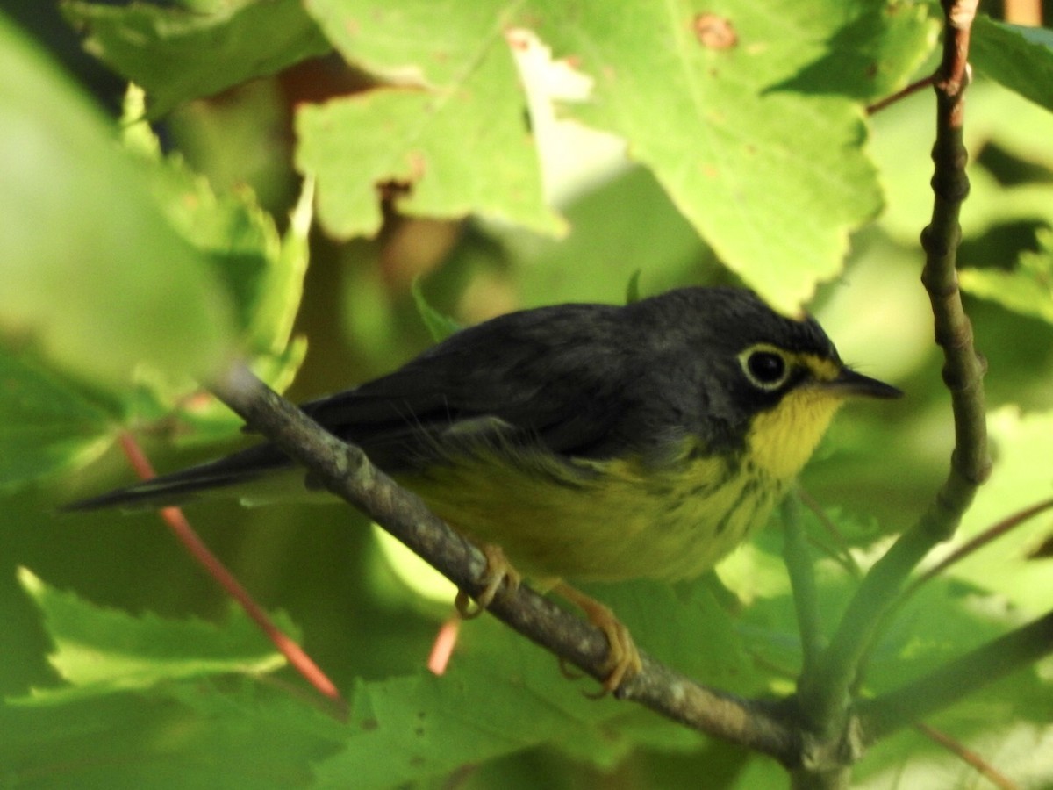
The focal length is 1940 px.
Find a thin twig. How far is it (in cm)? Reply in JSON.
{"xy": [232, 581], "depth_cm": 28.9}
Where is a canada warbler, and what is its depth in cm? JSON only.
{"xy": [589, 433], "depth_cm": 33.7}
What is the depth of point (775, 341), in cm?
35.2
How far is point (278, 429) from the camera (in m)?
0.22
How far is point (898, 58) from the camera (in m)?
0.23
